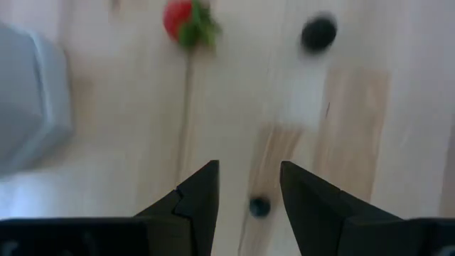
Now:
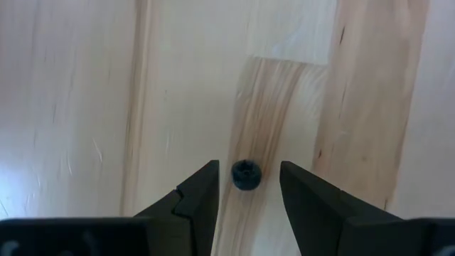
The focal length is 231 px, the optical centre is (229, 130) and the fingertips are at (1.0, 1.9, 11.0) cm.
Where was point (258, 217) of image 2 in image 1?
[268, 238]
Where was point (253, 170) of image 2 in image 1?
[265, 204]
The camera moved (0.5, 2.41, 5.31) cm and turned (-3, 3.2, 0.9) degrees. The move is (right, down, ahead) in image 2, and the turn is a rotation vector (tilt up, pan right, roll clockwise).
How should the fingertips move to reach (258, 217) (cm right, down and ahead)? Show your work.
In image 1: (268, 238)
Lens distortion: small
Corrected for the turn = (268, 238) rotated by (3, -3.2, -0.9) degrees = (256, 222)
Parallax in y = 222 - 217 = 5 px, too small to triangulate
Depth ≈ 12.3 cm
Right of the camera = (x - centre x) · depth / focal length = (258 - 229) · 12.3 / 231 = 1.5 cm
Down from the camera = (y - centre y) · depth / focal length = (217 - 130) · 12.3 / 231 = 4.6 cm
Offset = (right, down, depth) - fingertips = (1.5, 4.6, 12.3) - (1.0, 1.9, 11.0) = (0.5, 2.7, 1.3) cm
Between the fingers? no
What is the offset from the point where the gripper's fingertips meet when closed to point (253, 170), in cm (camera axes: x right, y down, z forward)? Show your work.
In image 1: (265, 204)
Lens distortion: small
Corrected for the turn = (265, 204) rotated by (3, -3.2, -0.9) degrees = (252, 190)
Parallax in y = 190 - 170 = 20 px
Pixels from centre = 190 - 130 = 60 px
Depth = (focal length · move down - pixels from centre · move ahead) / parallax = (231 · 2.41 - 60 · 5.31) / 20 = (556.71 - 318.6) / 20 = 238.11 / 20 = 11.9 cm
Right of the camera = (x - centre x) · depth / focal length = (253 - 229) · 11.9 / 231 = 1.2 cm
Down from the camera = (y - centre y) · depth / focal length = (170 - 130) · 11.9 / 231 = 2.1 cm
Offset = (right, down, depth) - fingertips = (1.2, 2.1, 11.9) - (1.0, 1.9, 11.0) = (0.2, 0.2, 0.9) cm
Between the fingers? maybe
